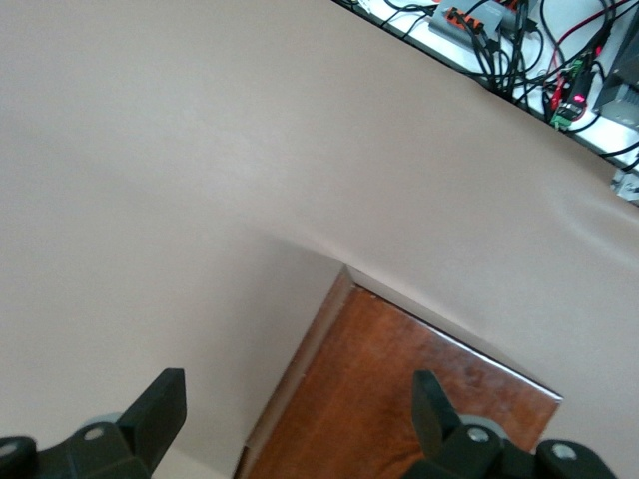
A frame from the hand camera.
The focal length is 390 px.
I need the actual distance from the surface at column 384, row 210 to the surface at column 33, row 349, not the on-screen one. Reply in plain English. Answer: The actual distance between the surface at column 384, row 210 and the surface at column 33, row 349 is close to 615 mm.
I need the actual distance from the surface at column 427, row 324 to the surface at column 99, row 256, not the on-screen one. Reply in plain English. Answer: The actual distance between the surface at column 427, row 324 and the surface at column 99, row 256 is close to 521 mm.
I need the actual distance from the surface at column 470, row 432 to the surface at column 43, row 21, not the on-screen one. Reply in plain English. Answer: The actual distance between the surface at column 470, row 432 and the surface at column 43, row 21 is close to 799 mm.
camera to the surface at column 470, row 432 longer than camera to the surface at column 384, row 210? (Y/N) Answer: N
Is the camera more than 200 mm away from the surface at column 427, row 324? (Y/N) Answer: Y
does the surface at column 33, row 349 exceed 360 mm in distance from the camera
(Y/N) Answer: Y
